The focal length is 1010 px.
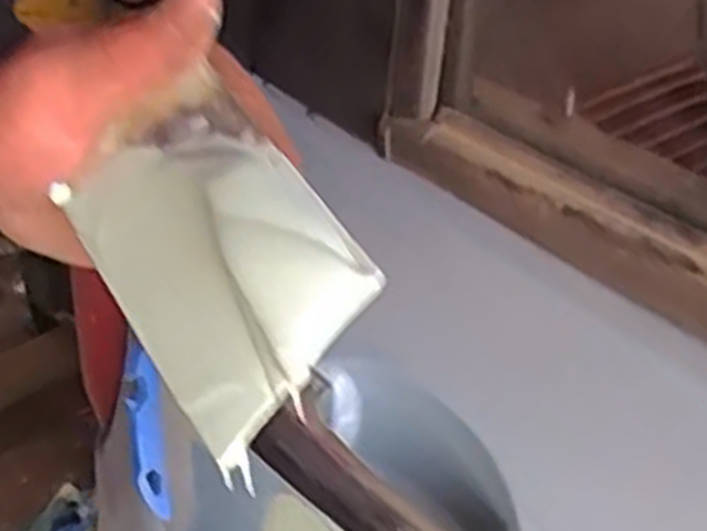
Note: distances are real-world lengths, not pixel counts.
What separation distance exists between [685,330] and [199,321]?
154 millimetres

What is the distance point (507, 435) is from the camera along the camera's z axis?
0.349m

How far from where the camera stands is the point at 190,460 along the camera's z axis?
19.76 inches

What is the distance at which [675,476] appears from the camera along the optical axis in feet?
1.021

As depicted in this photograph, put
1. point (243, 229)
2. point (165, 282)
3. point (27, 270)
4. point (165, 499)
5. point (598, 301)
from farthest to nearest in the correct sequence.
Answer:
point (27, 270) → point (165, 499) → point (598, 301) → point (165, 282) → point (243, 229)

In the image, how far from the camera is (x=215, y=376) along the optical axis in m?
0.289

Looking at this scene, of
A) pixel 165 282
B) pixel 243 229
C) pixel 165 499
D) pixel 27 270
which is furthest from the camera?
pixel 27 270

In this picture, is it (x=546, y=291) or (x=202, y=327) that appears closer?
(x=202, y=327)

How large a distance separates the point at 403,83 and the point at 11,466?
1618 mm

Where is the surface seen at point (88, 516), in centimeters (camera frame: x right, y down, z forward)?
(-43.4, 41.2, 167.5)

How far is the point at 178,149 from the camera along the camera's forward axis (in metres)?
0.314

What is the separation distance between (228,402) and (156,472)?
262 mm

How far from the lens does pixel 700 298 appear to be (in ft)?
1.044

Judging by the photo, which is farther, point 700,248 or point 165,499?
point 165,499

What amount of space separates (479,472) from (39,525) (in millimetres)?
1471

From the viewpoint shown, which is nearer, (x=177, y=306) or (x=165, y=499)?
(x=177, y=306)

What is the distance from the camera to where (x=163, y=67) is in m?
0.307

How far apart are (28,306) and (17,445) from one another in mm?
389

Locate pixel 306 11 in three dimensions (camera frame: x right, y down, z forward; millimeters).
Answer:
(-21, -114, 455)

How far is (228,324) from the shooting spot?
28.9 cm

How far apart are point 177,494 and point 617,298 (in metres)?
0.284

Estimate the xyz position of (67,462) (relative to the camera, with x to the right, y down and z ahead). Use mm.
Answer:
(-526, 362, 1883)

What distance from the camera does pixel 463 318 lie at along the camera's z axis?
37.1 centimetres
